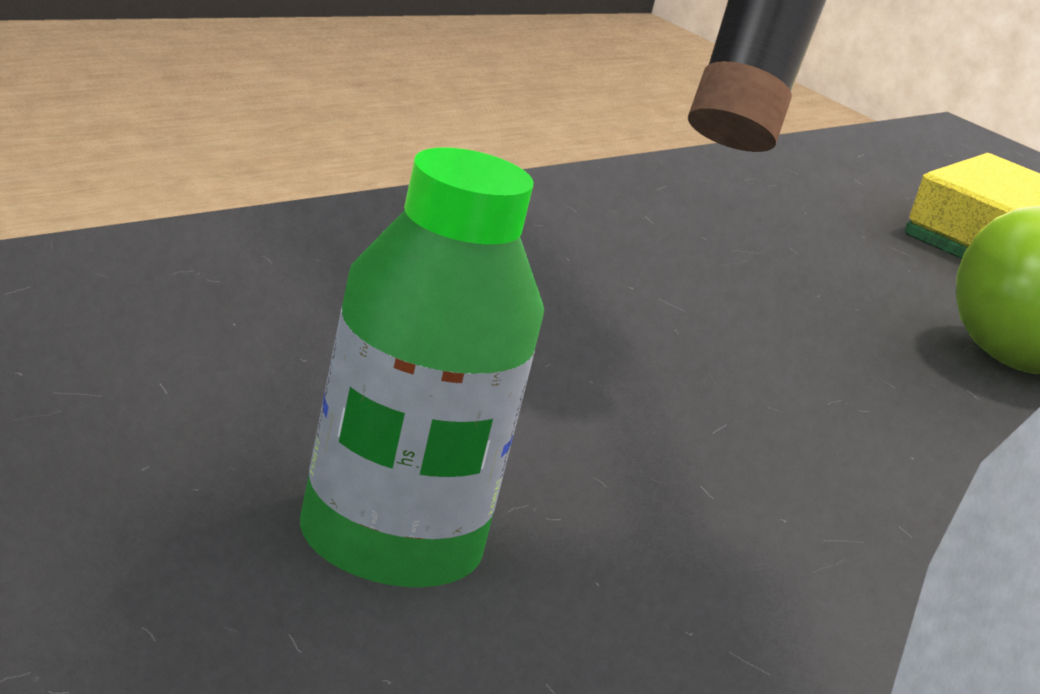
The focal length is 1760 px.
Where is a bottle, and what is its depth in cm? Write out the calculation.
Position in the image: (426, 378)
Endpoints: (381, 583), (477, 151)
Apparent size = sqrt((477 - 381)**2 + (583 - 151)**2) = 443 px
Real size ~ 11.4 cm
Distance = focal length * real size / apparent size = 1760 * 11.4 / 443 = 45.3 cm
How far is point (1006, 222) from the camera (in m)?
0.672
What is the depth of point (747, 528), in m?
0.525
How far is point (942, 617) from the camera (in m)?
0.209
